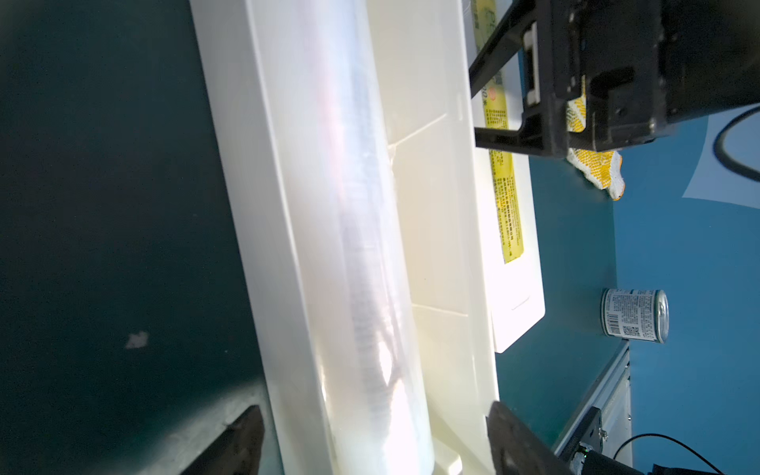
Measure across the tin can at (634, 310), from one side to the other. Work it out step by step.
True span ≈ 6.7 cm
Edge pixels: (634, 339), (635, 290)
Span in pixels = √((635 − 634)² + (339 − 290)²) = 49 px
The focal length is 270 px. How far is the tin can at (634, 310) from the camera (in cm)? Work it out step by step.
Depth = focal length × true span ÷ span in pixels = 270 × 6.7 ÷ 49 = 36.9 cm
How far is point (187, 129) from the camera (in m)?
0.107
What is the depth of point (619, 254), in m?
0.475
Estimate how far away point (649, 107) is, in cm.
10.9
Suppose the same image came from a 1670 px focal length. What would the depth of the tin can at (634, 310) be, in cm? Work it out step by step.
Depth = focal length × true span ÷ span in pixels = 1670 × 6.7 ÷ 49 = 228.3 cm
